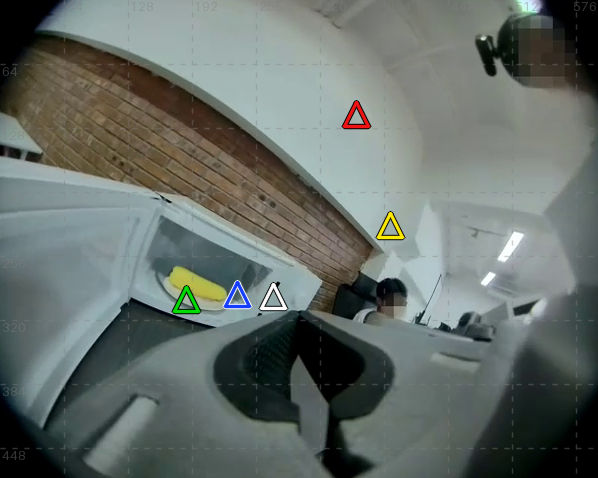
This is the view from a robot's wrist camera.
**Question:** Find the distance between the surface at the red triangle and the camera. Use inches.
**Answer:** 31 in from the camera.

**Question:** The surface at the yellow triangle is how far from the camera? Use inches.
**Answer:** Somewhere near 48 in.

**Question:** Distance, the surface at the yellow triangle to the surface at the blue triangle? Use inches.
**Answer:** About 53 in apart.

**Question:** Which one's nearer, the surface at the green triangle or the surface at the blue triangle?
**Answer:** The surface at the green triangle is the nearer one.

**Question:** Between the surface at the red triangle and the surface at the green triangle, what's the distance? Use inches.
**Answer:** 51 in or so.

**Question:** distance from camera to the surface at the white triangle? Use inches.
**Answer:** It's roughly 15 in from the lens.

